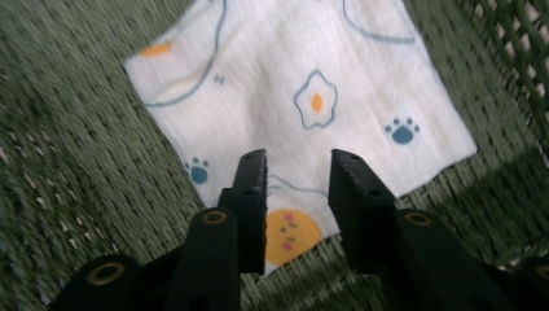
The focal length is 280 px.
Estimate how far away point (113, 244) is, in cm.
17.1
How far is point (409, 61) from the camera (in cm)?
16.9
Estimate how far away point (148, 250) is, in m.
0.17
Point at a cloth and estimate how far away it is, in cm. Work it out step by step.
Pixel: (304, 97)
Edge pixels: (184, 164), (417, 32)
Size in pixels = sqrt((417 - 184)**2 + (164 - 32)**2) = 268 px
Physical size ~ 16.4 cm
Distance = focal length * physical size / size in pixels = 280 * 16.4 / 268 = 17.1 cm
